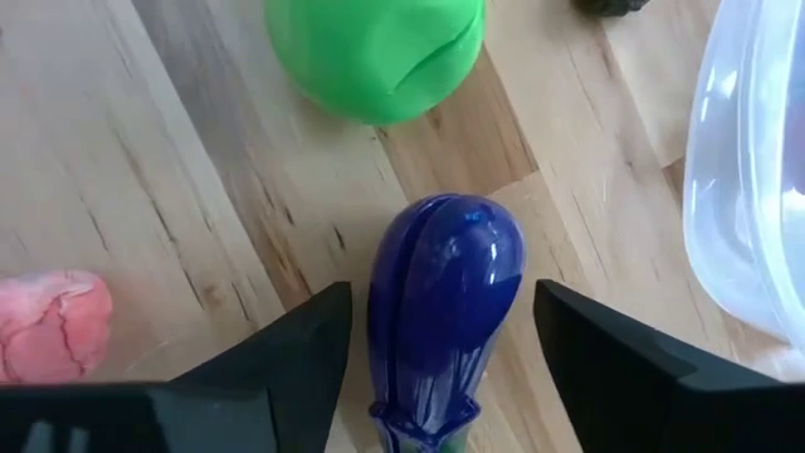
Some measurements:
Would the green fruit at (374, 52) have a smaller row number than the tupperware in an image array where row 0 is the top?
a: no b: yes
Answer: b
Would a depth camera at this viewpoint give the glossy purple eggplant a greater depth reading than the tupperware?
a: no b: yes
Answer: a
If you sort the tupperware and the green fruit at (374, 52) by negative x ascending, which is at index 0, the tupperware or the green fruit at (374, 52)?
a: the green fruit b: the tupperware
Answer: b
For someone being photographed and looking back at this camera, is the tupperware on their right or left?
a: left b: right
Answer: a
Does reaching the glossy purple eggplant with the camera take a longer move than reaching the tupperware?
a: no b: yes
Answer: a
